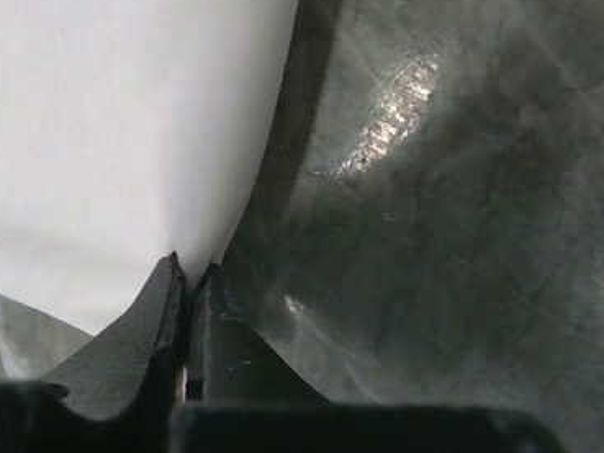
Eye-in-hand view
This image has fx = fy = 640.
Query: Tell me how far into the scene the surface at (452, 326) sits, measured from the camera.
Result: 0.145 m
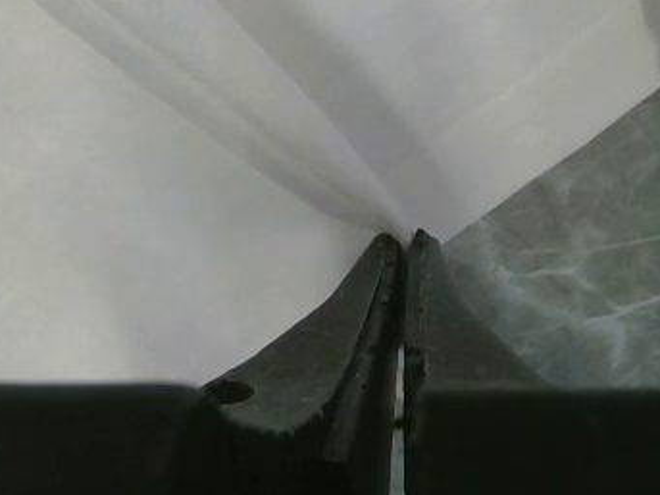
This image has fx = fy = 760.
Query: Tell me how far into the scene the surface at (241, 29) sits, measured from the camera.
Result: 0.150 m
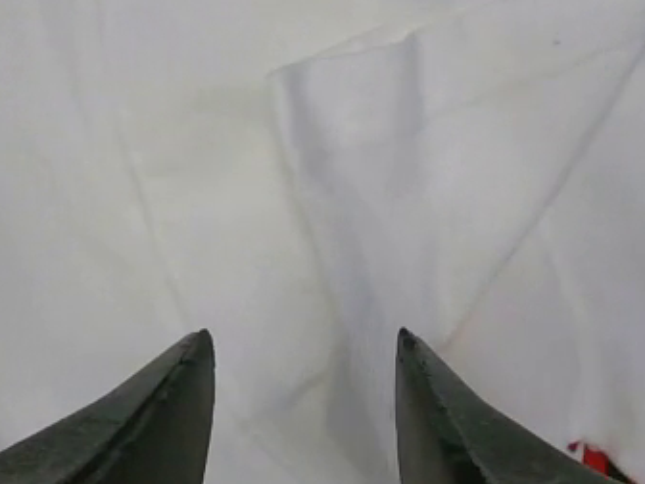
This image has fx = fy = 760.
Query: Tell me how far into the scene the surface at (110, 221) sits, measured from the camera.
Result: 0.229 m
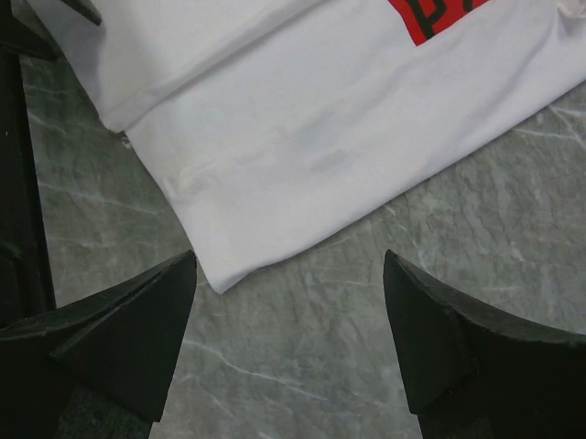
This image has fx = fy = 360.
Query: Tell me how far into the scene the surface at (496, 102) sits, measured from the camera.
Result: 0.265 m
